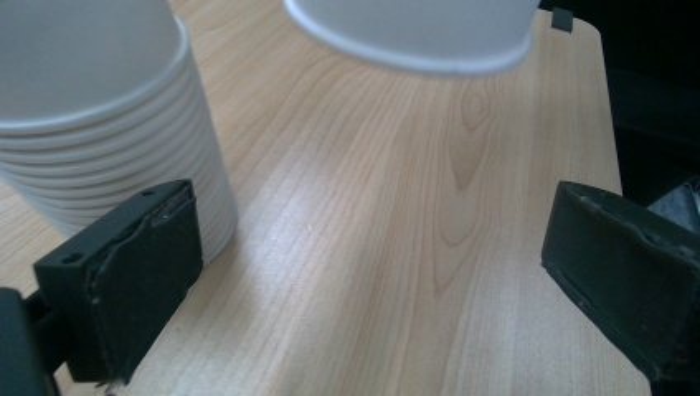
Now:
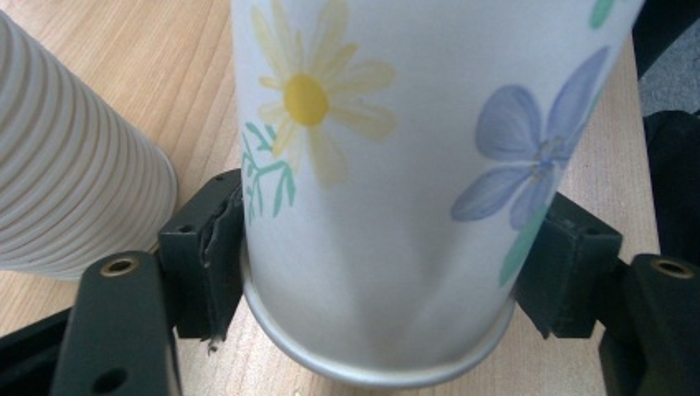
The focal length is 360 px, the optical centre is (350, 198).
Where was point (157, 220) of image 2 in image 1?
[216, 244]
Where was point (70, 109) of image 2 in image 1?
[207, 136]
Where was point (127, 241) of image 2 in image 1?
hidden
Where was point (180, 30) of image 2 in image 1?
[264, 100]
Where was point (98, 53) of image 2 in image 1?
hidden
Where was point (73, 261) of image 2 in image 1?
hidden
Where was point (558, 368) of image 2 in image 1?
out of view
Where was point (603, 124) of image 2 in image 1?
hidden
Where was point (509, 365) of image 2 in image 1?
out of view
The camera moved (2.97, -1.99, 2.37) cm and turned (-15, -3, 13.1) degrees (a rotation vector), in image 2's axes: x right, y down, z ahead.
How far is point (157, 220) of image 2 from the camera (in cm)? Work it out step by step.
Match in image 1: (216, 244)
Lens distortion: small
With the camera's turn undone = (216, 244) rotated by (15, 3, -13.1) degrees = (241, 176)
Disparity in x = 241 - 157 = 84 px
Pixels from centre = 241 - 350 = -109 px
Depth = (focal length * move right - pixels from centre * move ahead) / disparity = (360 * 2.97 - (-109) * 2.37) / 84 = (1069.2 - (-258.33)) / 84 = 1327.53 / 84 = 15.8 cm
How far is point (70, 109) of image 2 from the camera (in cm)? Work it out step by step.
Match in image 1: (207, 136)
Lens distortion: small
With the camera's turn undone = (207, 136) rotated by (15, 3, -13.1) degrees = (197, 70)
Disparity in x = 197 - 70 = 127 px
Pixels from centre = 197 - 350 = -153 px
Depth = (focal length * move right - pixels from centre * move ahead) / disparity = (360 * 2.97 - (-153) * 2.37) / 127 = (1069.2 - (-362.61)) / 127 = 1431.81 / 127 = 11.3 cm
